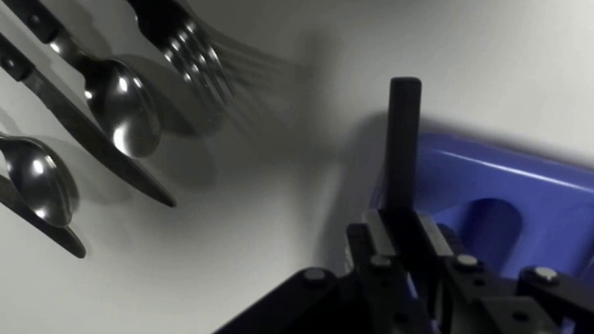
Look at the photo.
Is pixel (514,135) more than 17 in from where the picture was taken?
no

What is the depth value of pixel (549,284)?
Somewhere near 4.5 in.

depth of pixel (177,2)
Looks like 9.3 in.

